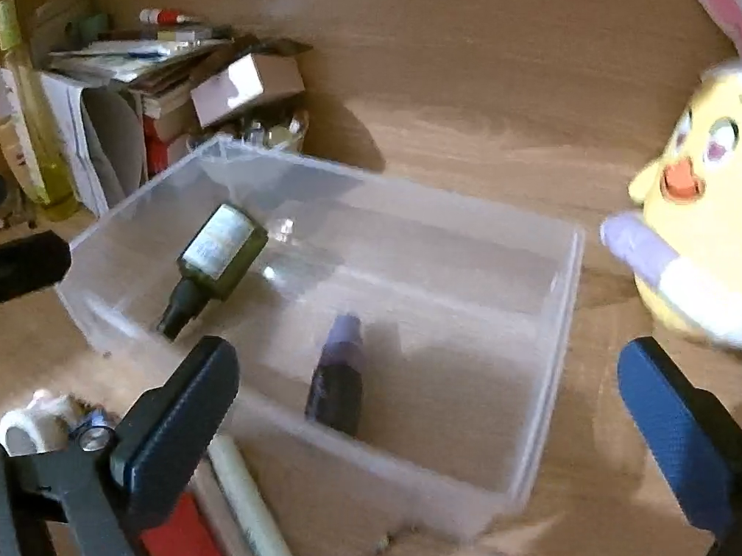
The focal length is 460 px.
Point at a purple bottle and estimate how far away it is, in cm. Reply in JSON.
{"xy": [338, 375], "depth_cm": 21.1}
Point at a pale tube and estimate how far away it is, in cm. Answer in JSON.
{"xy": [268, 536], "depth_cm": 15.0}
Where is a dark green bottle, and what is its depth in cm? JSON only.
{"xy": [212, 259], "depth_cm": 24.5}
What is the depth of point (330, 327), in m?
0.269
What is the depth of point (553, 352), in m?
0.171
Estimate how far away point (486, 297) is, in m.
0.291
